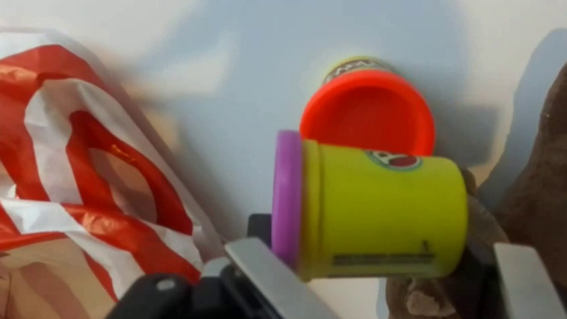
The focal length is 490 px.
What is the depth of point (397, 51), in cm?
22.7
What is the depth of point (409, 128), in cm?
19.0
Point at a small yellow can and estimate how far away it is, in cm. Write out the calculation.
Position in the image: (368, 204)
Edges: (272, 203), (466, 216)
Size in pixels = √((466 - 272)² + (216 - 203)²) = 194 px
Real size ≈ 5.8 cm
Depth = focal length × real size / size in pixels = 490 × 5.8 / 194 = 14.6 cm
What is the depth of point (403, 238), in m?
0.140
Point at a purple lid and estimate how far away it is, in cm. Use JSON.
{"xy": [287, 149], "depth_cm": 13.9}
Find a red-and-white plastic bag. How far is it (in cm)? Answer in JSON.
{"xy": [13, 204], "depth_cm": 21.6}
